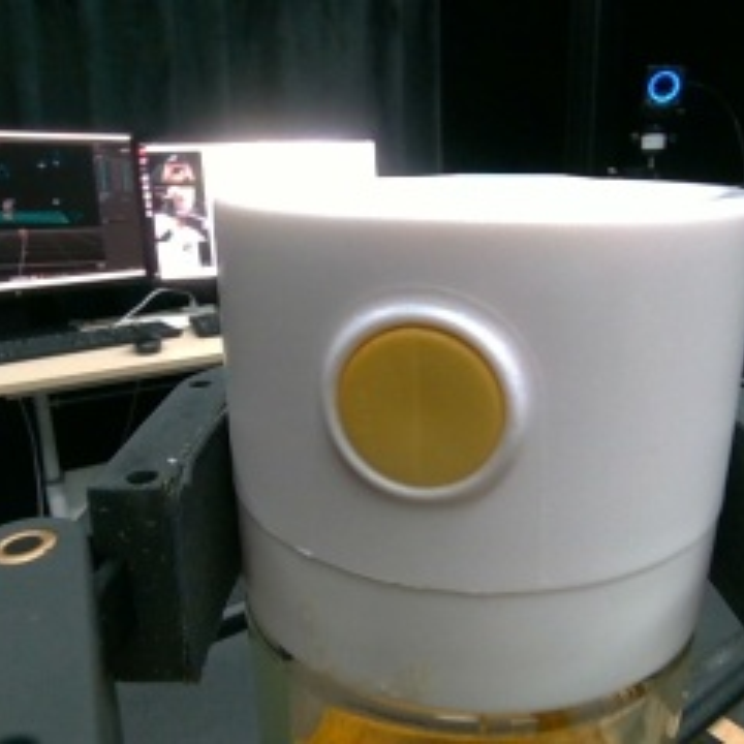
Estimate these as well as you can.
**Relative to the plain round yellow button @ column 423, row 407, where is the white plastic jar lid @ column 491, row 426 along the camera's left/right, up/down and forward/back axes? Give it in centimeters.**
Right: 0.6cm, down: 0.2cm, back: 0.1cm.

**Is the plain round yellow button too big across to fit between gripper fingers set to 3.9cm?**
Nope.

